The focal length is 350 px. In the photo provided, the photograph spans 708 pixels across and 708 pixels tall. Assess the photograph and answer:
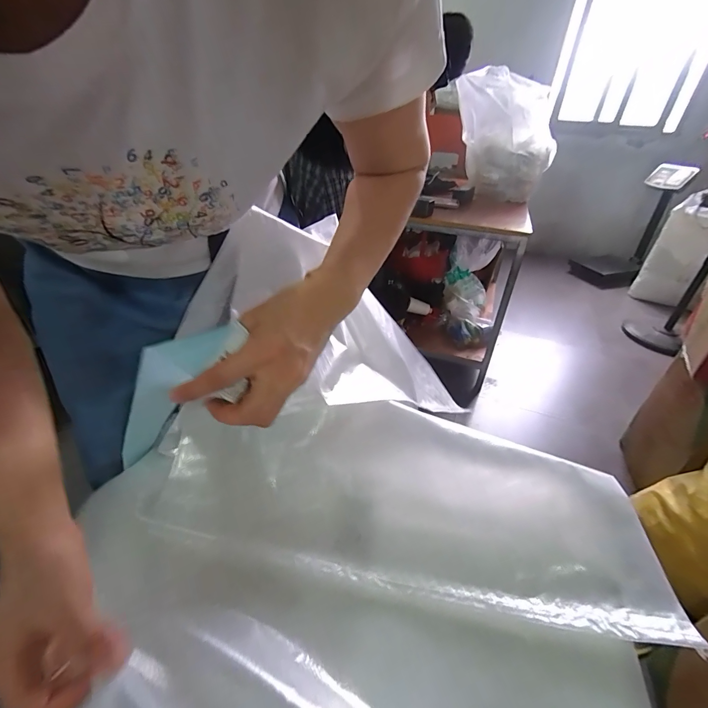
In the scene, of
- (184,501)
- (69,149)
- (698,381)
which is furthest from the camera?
(698,381)

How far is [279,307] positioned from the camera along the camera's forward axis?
277 mm

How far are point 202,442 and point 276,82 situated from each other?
1.357ft

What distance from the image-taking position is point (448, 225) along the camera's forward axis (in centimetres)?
115.0

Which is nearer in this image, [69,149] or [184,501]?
[69,149]

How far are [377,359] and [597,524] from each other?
356 millimetres

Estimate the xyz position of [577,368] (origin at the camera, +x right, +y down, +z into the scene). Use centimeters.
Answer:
(114.2, 7.3, 177.9)

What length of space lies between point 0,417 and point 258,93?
0.312 meters

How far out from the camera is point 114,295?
0.465 metres

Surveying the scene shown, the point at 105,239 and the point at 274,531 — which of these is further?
the point at 274,531

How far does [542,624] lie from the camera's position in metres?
0.349

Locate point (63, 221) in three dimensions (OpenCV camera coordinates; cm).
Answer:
(-18.8, -8.5, 22.5)

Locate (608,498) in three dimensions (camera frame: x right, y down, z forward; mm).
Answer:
(327, 186, 447)

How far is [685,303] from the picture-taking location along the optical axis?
189.7 centimetres

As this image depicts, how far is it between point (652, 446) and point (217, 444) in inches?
52.82

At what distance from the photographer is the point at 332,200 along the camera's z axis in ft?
4.681

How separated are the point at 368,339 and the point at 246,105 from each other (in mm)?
388

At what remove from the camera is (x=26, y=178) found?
184 millimetres

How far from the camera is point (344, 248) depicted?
13.15 inches

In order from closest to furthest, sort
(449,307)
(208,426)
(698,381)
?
(208,426), (698,381), (449,307)

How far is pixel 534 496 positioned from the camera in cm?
44.1

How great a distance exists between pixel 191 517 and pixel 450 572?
1.014ft
